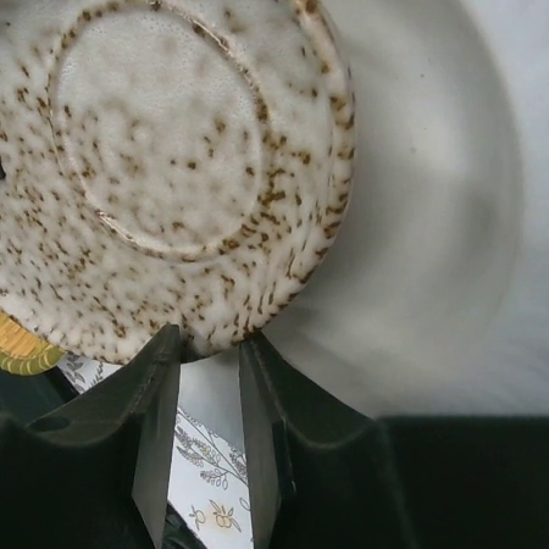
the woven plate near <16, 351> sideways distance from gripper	left: 0.120 m
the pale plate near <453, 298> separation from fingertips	0.077 m
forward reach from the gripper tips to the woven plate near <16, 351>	0.069 m
